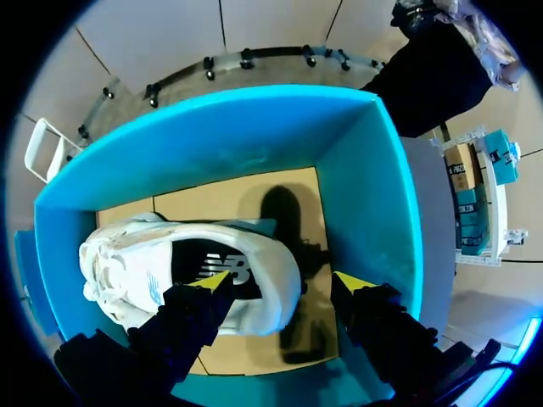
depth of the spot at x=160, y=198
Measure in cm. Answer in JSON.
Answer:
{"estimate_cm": 18.7}
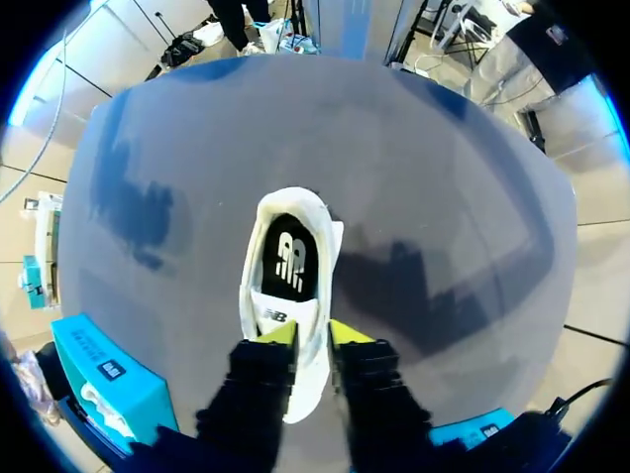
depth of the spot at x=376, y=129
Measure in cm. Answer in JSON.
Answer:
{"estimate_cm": 26.0}
